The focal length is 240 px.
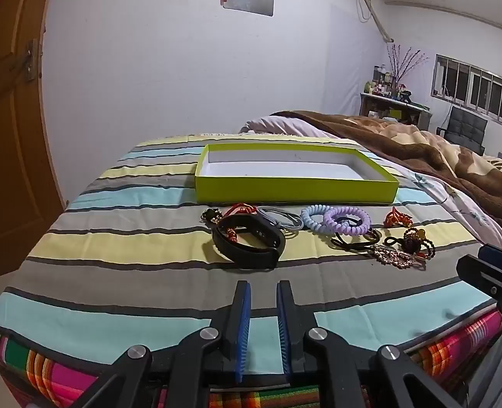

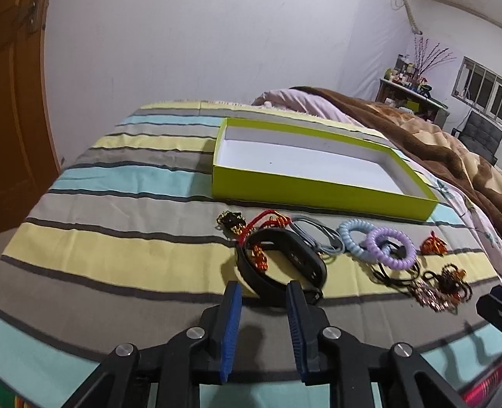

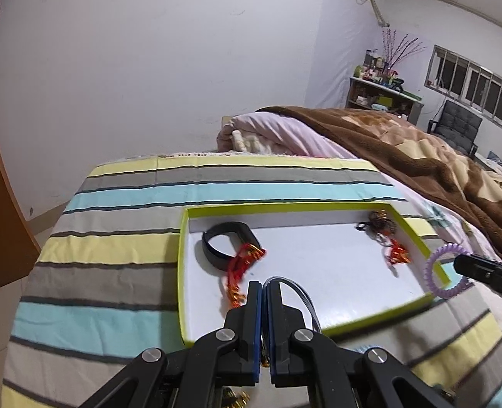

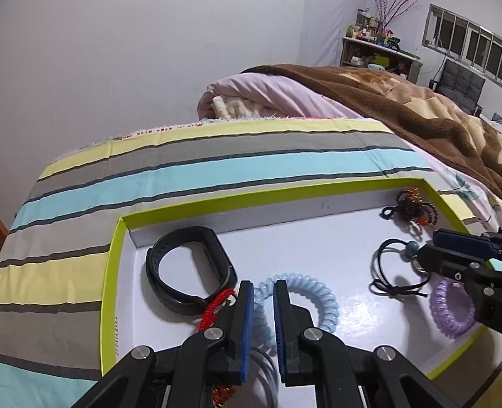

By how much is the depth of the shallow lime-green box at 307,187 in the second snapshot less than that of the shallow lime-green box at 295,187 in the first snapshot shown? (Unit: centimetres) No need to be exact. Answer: 6 cm
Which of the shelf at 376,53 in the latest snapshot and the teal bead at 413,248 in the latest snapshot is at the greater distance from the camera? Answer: the shelf
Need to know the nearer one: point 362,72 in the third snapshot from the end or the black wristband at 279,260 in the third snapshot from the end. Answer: the black wristband at 279,260 in the third snapshot from the end
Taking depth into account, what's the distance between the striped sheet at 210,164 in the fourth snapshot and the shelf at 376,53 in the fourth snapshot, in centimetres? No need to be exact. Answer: 247 cm
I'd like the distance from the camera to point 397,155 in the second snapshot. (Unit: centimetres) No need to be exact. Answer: 33 cm
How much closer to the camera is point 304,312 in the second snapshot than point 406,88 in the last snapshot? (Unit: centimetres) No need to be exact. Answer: 55 cm
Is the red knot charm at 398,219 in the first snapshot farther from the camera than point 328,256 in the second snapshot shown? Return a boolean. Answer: true
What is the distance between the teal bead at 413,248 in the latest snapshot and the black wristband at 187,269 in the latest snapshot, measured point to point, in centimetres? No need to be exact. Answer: 18 cm
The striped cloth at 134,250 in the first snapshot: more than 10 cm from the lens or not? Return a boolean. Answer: true
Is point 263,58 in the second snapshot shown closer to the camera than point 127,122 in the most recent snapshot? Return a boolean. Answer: false
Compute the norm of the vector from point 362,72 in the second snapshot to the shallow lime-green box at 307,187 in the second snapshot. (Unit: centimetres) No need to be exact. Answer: 224 cm
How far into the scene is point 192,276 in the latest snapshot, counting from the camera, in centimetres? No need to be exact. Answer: 15 cm
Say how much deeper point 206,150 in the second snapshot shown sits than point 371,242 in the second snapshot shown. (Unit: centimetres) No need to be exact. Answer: 12 cm
